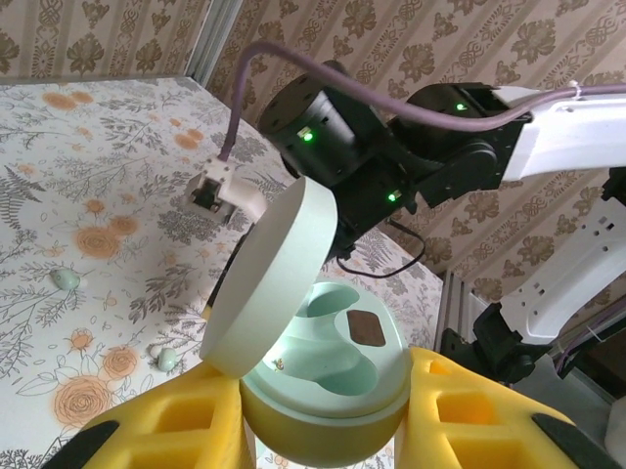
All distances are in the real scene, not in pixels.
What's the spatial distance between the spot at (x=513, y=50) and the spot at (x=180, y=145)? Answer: 59.7 centimeters.
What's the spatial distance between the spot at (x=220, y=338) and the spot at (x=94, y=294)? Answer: 35.9 centimeters.
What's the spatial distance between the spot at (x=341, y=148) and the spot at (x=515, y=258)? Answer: 67.5 centimeters.
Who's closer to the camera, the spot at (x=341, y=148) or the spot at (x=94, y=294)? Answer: The spot at (x=341, y=148).
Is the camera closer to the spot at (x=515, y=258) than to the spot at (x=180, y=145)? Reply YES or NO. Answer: NO.
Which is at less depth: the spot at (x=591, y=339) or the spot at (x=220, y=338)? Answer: The spot at (x=220, y=338).
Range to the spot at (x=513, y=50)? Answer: 66.2 centimeters.
